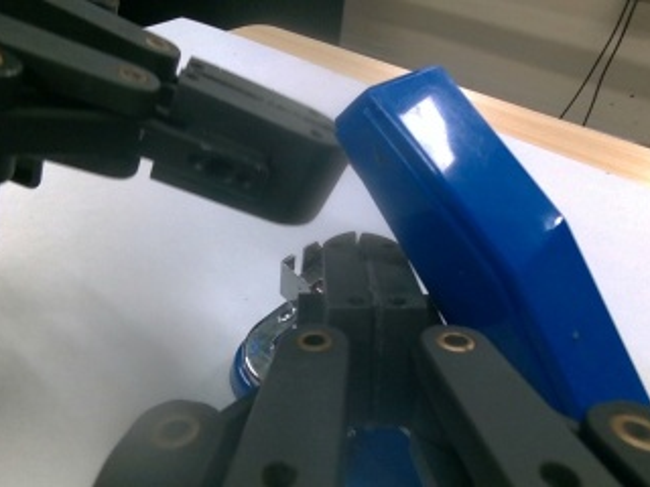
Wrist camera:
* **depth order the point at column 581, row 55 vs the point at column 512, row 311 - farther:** the point at column 581, row 55
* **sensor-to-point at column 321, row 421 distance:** 4.5cm
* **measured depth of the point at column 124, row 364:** 14.8cm
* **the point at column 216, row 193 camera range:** 9.7cm
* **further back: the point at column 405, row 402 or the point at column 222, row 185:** the point at column 222, row 185
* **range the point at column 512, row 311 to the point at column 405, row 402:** 2.5cm
